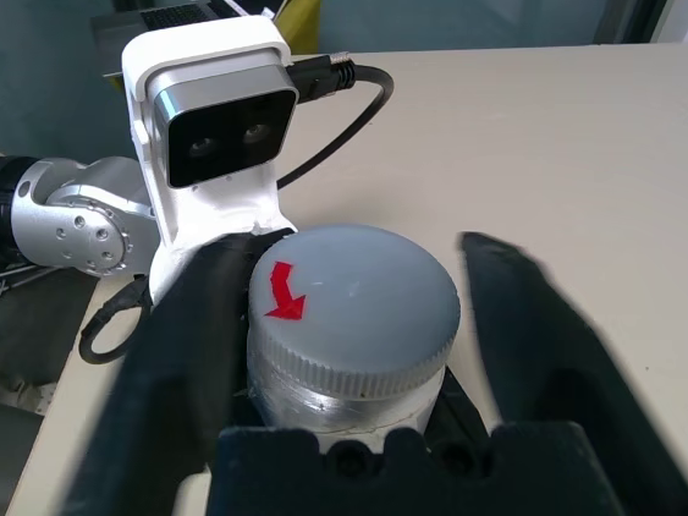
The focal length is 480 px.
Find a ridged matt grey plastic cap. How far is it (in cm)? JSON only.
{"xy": [370, 331], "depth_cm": 10.1}
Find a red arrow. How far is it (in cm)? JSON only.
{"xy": [289, 308], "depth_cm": 10.5}
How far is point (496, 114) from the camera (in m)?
0.568
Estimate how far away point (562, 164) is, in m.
0.477
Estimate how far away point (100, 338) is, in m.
0.321
